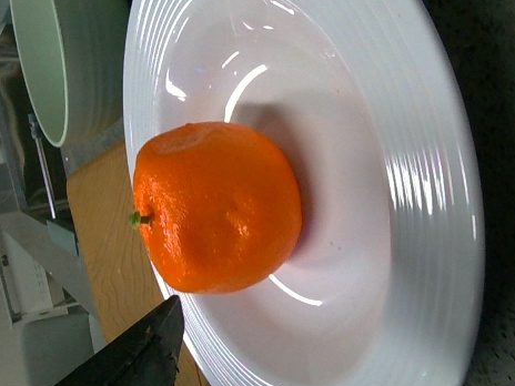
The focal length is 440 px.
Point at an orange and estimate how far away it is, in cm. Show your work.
Location: (215, 189)
Edge pixels: (213, 123), (222, 292)
Size in pixels = √((222 - 213)² + (292 - 123)²) = 169 px
Physical size ≈ 6.4 cm
Depth = focal length · physical size / size in pixels = 440 · 6.4 / 169 = 16.7 cm
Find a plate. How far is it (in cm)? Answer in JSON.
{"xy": [302, 41], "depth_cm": 15.7}
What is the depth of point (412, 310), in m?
0.118
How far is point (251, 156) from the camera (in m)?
0.162
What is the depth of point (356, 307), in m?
0.163
